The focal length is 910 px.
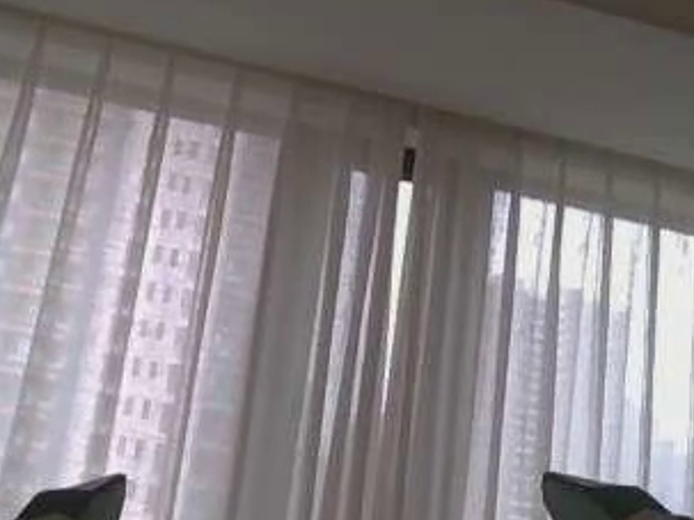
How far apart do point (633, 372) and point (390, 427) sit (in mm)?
798

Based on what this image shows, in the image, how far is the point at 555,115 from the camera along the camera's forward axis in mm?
2502

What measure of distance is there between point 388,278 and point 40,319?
0.977 metres

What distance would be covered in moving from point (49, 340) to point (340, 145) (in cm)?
99.7

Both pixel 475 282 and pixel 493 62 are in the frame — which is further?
pixel 475 282

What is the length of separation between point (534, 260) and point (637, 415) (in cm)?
55.8

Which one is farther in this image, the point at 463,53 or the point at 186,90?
the point at 186,90

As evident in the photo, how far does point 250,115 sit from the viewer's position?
260.3 cm

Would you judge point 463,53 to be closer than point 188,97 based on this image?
Yes

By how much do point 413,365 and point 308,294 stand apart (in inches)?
14.39

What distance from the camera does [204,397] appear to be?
7.819 ft

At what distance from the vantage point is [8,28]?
2444mm

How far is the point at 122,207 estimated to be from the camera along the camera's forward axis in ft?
7.980

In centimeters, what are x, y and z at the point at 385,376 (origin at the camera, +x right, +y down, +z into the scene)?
(10.7, 32.9, 255.8)

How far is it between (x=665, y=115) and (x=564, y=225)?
539 mm

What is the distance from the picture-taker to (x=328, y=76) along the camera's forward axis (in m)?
2.476

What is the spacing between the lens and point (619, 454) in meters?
2.710

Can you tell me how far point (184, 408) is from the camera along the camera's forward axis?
2.359 meters

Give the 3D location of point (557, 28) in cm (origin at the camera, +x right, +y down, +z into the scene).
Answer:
(46.0, -50.9, 203.1)

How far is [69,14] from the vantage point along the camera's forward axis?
2.304 metres

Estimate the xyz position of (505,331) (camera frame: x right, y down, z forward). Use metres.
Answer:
(0.464, 0.209, 2.704)
